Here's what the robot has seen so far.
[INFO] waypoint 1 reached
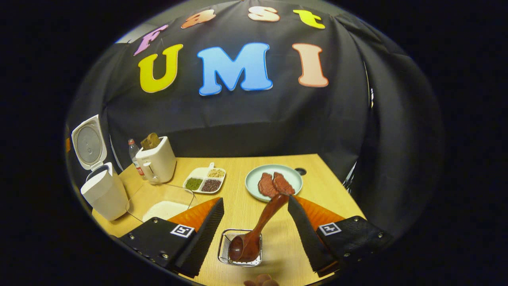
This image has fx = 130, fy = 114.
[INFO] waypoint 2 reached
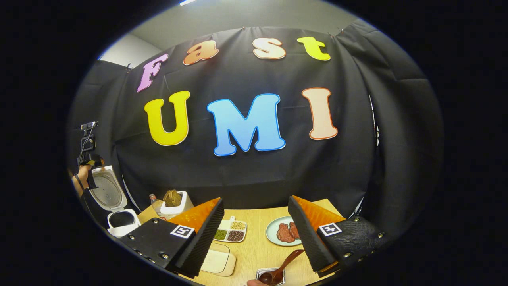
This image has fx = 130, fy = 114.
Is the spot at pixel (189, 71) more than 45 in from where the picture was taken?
Nope.
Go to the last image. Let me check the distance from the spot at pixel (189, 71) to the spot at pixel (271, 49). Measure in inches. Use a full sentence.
The Euclidean distance from the spot at pixel (189, 71) to the spot at pixel (271, 49) measures 20.0 in.
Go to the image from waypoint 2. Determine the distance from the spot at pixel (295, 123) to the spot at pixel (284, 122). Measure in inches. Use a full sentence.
The distance of the spot at pixel (295, 123) from the spot at pixel (284, 122) is about 2.2 in.
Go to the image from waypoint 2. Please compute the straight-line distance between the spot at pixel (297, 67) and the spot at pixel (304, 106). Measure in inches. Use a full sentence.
The direct distance between the spot at pixel (297, 67) and the spot at pixel (304, 106) works out to 10.8 in.
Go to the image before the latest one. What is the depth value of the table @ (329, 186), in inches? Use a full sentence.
The estimated depth of the table @ (329, 186) from the camera is 15.5 in.
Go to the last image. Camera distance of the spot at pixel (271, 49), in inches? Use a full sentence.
The spot at pixel (271, 49) is at a depth of 21.5 in.
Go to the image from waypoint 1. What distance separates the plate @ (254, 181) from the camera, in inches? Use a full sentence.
The camera is separated from the plate @ (254, 181) by 17.9 in.
